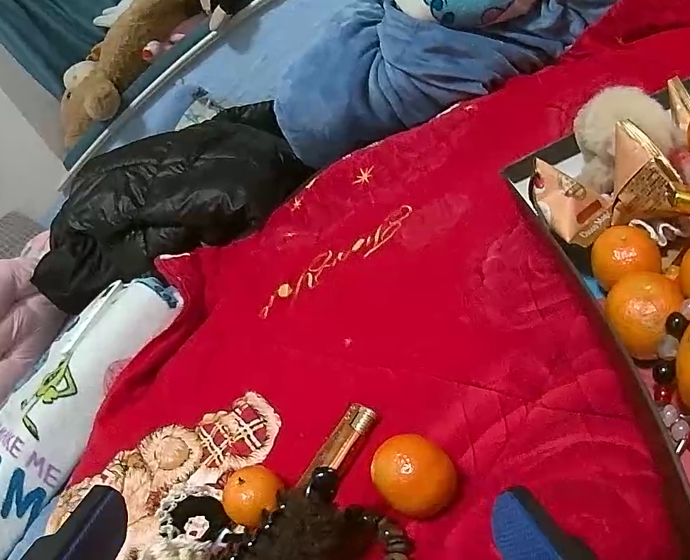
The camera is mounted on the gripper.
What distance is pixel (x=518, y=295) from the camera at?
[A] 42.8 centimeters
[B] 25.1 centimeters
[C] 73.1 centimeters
B
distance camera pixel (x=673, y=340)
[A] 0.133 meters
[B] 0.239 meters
A
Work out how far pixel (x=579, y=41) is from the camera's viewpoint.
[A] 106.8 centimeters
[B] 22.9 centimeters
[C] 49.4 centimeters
C
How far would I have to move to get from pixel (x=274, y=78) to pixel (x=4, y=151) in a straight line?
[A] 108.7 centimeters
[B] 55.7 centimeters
A
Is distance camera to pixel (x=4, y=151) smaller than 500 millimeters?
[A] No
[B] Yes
A
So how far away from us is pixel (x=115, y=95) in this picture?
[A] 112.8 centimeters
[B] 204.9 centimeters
A
